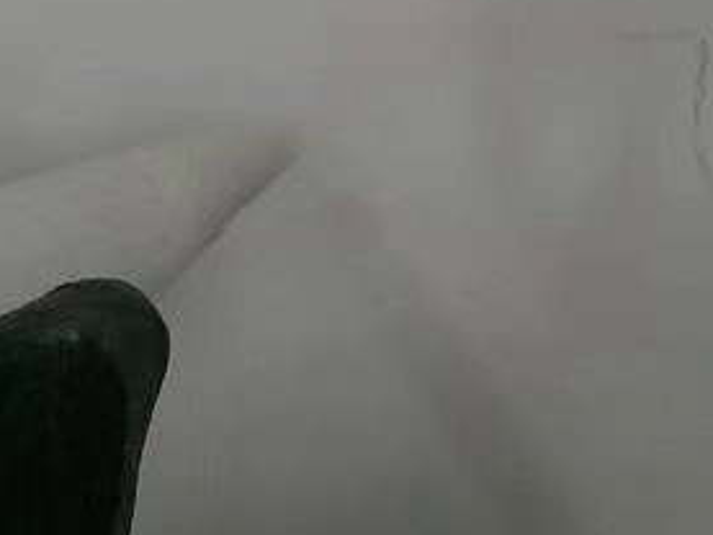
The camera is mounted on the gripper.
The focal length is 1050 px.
Which one is closer up, the surface at x=472, y=317 or the surface at x=117, y=289? the surface at x=117, y=289
So how far away from us is the surface at x=709, y=99 in this picture? (Unit: cm) ~43.7 cm
Do you think the surface at x=446, y=420 or the surface at x=63, y=423 is closer to the camera? the surface at x=63, y=423
distance camera the surface at x=662, y=163
(Unit: cm) ~44.8 cm
What's the camera's distance to the surface at x=683, y=158? (Unit: cm) ~44.5 cm
What's the as-the-crow-flies distance from the surface at x=472, y=317 to the surface at x=683, y=158? (Unit: cm) ~11.9 cm
